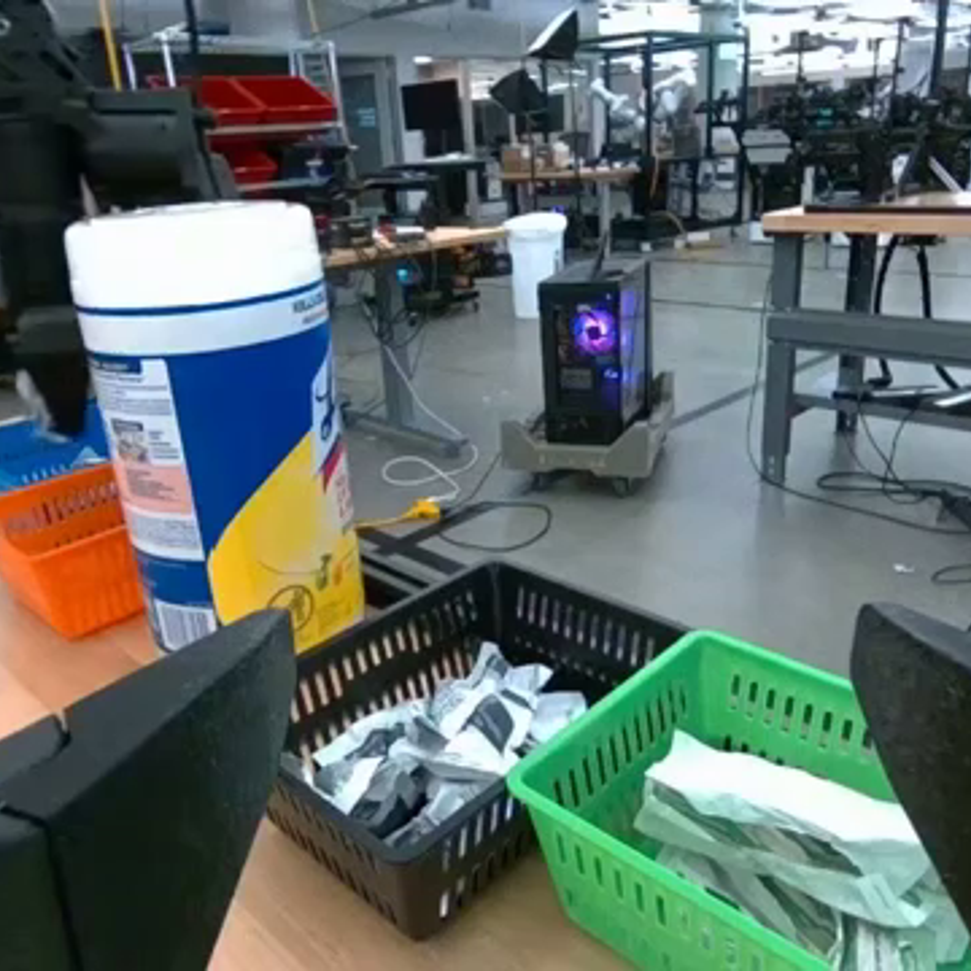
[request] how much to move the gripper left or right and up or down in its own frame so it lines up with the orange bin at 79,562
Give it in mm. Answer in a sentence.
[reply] The sideways and vertical offset from the gripper's axis to the orange bin at 79,562 is 222 mm left and 136 mm down.
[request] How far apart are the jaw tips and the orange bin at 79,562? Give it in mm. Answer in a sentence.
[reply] From the fingertips, the distance to the orange bin at 79,562 comes to 402 mm.
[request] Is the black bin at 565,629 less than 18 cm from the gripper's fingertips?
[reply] No
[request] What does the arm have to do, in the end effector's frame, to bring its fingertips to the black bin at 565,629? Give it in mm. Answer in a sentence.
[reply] In the end effector's frame, the offset from the fingertips to the black bin at 565,629 is 21 mm right, 133 mm down and 236 mm forward.
